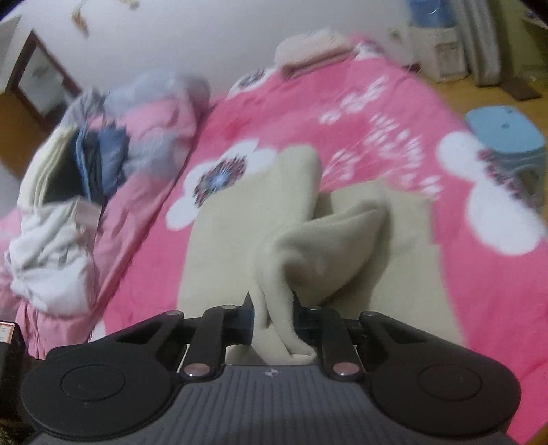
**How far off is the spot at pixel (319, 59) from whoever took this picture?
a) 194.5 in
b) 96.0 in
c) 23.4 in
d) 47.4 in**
c) 23.4 in

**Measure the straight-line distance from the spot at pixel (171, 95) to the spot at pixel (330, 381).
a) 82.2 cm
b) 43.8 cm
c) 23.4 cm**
a) 82.2 cm

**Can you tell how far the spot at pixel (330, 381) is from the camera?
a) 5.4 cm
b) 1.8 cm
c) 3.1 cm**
a) 5.4 cm

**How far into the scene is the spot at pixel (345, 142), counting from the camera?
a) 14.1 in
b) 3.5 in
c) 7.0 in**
a) 14.1 in

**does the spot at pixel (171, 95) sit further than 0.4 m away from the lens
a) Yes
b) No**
a) Yes

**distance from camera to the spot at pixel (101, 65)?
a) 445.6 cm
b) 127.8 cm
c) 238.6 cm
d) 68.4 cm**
b) 127.8 cm

